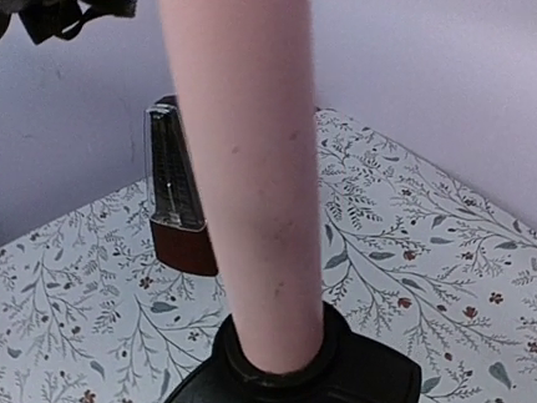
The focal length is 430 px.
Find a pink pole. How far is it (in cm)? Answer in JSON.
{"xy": [233, 9], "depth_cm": 4.0}
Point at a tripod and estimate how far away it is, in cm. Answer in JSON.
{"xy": [278, 398], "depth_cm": 8.4}
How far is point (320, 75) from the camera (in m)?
0.78
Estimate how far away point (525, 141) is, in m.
0.48
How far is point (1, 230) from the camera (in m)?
0.62
